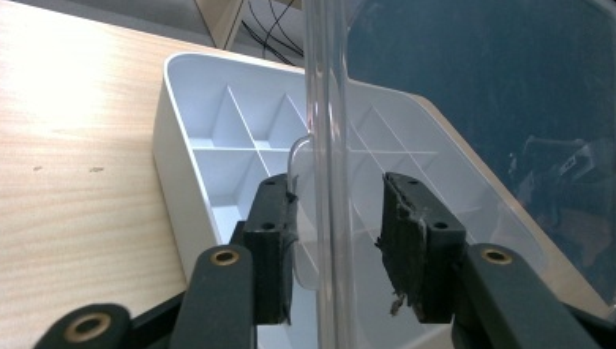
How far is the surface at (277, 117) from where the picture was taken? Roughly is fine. about 33 centimeters
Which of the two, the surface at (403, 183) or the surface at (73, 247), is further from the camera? the surface at (73, 247)
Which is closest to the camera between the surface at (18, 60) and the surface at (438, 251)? the surface at (438, 251)
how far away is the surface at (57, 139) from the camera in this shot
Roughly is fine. about 24 centimeters
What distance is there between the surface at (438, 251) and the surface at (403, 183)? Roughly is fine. about 3 centimeters
